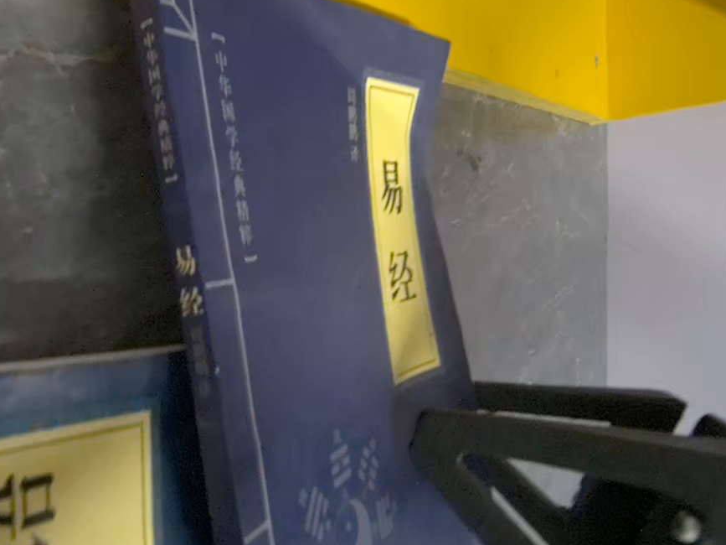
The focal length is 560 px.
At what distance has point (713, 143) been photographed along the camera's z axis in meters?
0.520

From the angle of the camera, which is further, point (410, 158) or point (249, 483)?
point (410, 158)

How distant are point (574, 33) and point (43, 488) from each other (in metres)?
0.404

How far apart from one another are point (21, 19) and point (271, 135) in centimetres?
6.2

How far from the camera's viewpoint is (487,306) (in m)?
0.325

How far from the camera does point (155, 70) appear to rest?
0.111 m

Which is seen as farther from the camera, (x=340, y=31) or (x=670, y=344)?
(x=670, y=344)

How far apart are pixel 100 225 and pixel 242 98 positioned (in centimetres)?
4.4

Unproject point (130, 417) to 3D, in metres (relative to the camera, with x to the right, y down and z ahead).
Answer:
(-0.045, 0.027, 0.103)

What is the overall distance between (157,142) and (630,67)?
0.432 meters

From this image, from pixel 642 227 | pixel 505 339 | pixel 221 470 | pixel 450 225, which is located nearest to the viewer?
pixel 221 470

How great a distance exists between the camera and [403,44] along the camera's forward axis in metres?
0.199

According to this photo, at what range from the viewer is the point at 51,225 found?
0.114 metres

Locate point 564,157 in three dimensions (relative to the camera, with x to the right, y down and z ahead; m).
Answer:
(0.126, -0.071, 0.436)

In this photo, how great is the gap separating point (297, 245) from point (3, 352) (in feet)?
0.246

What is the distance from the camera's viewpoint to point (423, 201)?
0.219 m

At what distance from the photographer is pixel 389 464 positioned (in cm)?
17.8

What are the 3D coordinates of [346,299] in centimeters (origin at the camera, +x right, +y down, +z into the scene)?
(-0.6, 0.7, 16.6)

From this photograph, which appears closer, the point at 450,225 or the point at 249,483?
the point at 249,483

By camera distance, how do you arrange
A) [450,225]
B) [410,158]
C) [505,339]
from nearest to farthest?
[410,158], [450,225], [505,339]

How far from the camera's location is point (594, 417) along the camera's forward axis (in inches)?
8.81

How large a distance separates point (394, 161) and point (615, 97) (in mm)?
327

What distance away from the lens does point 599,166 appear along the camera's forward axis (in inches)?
20.13
